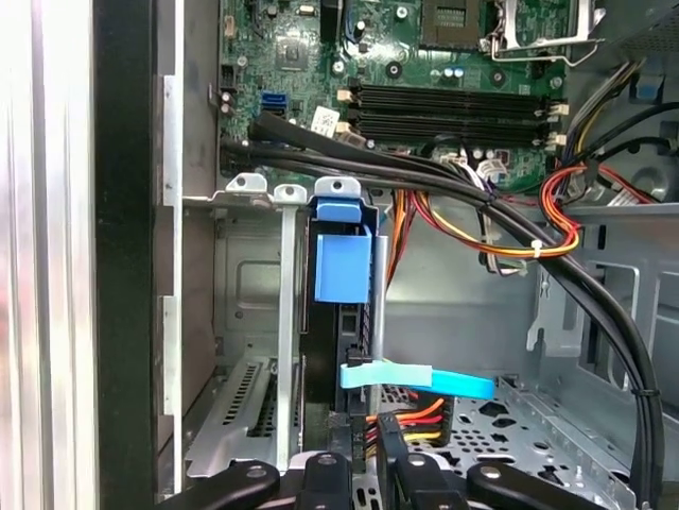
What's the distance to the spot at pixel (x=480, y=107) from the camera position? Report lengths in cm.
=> 29.4 cm
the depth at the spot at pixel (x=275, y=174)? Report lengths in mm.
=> 294 mm
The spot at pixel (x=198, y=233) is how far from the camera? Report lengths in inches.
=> 10.4 in
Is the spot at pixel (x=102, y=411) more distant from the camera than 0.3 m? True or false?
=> false
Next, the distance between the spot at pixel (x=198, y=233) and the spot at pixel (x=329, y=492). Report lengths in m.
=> 0.201 m
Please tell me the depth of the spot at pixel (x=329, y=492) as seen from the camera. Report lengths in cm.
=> 9.6 cm
